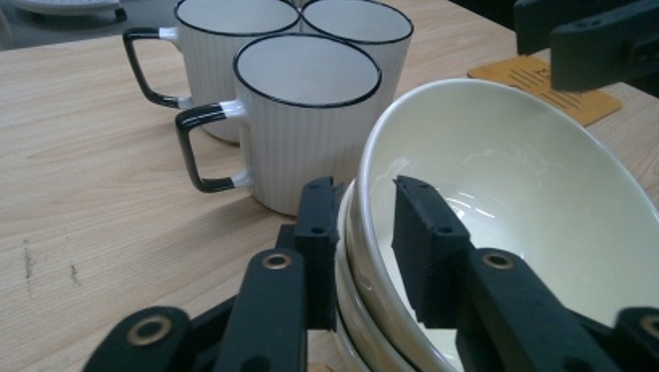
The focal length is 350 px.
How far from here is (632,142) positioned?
0.367 meters

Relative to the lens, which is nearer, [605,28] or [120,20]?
[605,28]

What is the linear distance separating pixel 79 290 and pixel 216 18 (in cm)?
21.3

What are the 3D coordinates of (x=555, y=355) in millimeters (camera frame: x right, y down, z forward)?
(31, 23, 47)

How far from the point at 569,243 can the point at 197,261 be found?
0.199 m

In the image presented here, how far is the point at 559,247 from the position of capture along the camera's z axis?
0.518 feet

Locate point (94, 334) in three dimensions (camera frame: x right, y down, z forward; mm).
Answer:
(-122, 77, 180)

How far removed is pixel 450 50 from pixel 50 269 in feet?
1.592

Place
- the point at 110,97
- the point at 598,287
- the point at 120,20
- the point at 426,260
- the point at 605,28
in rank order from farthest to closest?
the point at 120,20
the point at 110,97
the point at 598,287
the point at 605,28
the point at 426,260

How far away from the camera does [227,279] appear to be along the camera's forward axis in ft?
0.689

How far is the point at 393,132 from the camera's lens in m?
0.118

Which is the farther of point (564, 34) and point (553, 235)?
point (553, 235)

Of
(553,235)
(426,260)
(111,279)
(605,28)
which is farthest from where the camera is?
(111,279)

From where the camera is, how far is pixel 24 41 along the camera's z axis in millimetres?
1436

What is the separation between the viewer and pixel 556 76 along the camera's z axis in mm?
125

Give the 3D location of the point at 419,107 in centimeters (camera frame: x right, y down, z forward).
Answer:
(3.1, -2.8, 12.2)

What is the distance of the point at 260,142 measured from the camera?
20.1 cm

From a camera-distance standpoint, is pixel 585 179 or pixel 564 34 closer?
pixel 564 34

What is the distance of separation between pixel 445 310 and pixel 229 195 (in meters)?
0.204

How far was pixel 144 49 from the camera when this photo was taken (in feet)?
1.265

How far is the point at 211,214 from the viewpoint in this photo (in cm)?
24.1

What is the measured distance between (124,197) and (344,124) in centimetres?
16.5

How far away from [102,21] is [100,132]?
175.8 cm
